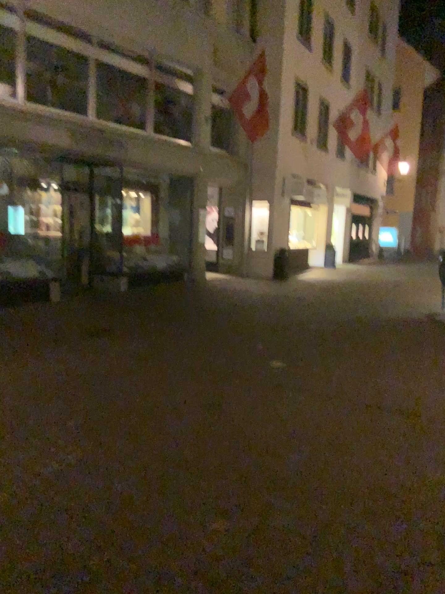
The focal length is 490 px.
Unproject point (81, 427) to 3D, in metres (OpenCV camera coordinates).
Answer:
(-1.17, 1.14, 4.11)

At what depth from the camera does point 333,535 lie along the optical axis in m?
2.48

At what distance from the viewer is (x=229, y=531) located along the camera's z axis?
2.57 metres

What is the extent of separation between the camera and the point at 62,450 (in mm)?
3666

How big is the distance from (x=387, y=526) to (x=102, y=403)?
292cm

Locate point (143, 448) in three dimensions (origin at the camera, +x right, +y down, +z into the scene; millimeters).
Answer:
(-576, 1163, 3639)

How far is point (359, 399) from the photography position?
446cm

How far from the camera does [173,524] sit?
2650 millimetres

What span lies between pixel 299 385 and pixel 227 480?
1984 millimetres

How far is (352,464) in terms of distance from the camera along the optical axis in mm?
3229

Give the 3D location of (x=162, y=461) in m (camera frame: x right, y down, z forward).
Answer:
(-0.41, 1.18, 3.40)

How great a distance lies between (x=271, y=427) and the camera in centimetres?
392

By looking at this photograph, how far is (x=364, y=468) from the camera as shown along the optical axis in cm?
316

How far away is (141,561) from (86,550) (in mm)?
311

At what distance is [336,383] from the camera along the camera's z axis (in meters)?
4.94
